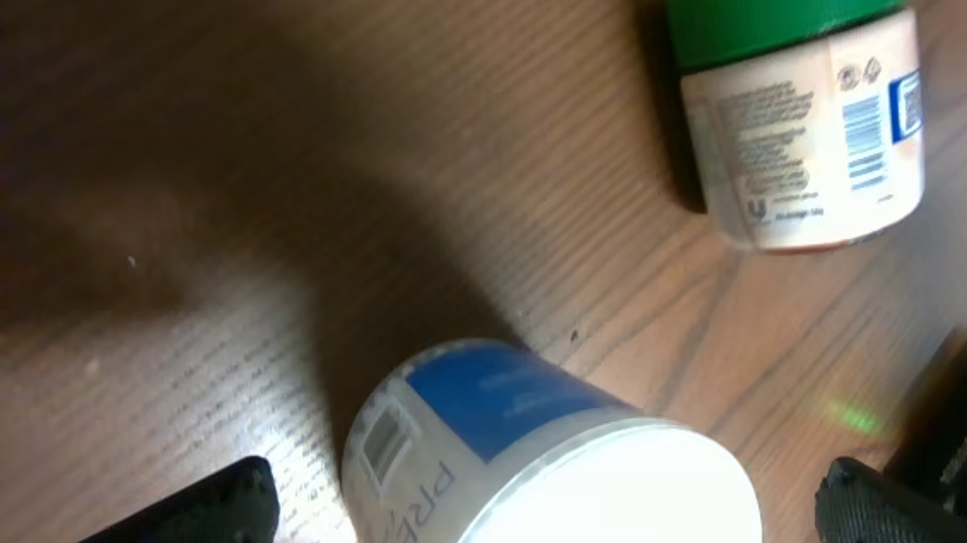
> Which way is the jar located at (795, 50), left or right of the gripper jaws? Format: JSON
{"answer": "right"}
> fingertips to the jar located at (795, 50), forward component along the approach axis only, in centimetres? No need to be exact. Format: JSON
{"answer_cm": 9}
